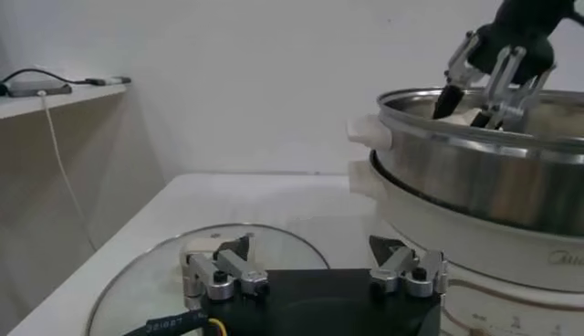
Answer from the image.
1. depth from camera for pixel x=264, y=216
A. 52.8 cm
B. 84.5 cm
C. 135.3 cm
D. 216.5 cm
A
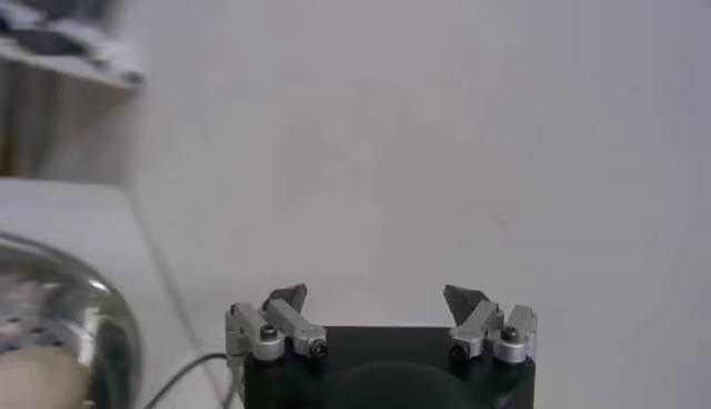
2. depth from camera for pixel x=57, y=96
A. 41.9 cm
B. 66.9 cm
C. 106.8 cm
C
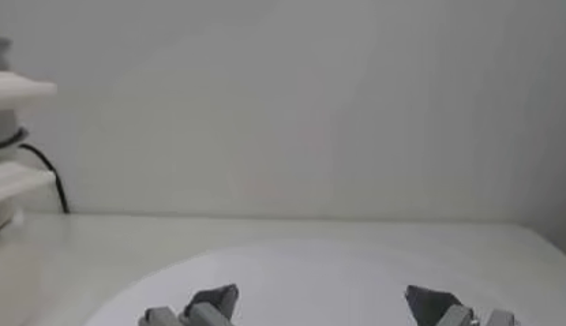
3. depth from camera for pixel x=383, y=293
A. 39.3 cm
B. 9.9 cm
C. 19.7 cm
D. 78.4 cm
A
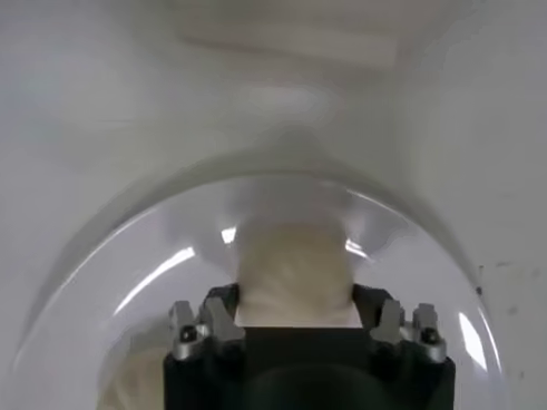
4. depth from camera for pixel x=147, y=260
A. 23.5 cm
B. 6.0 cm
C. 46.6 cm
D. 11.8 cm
A
